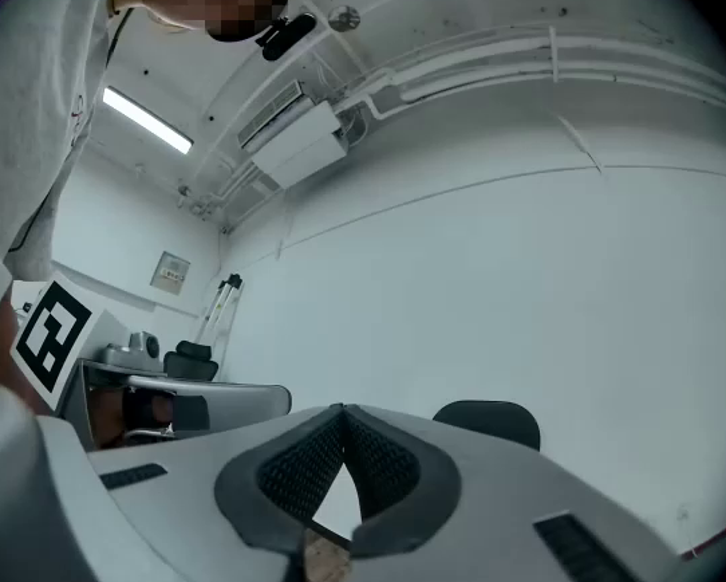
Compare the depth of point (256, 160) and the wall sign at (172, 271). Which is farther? wall sign at (172, 271)
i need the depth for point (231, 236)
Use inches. 105.3
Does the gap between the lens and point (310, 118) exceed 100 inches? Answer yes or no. No
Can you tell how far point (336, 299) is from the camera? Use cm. 120.3
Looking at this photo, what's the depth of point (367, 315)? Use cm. 106.1
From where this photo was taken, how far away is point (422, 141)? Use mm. 1307
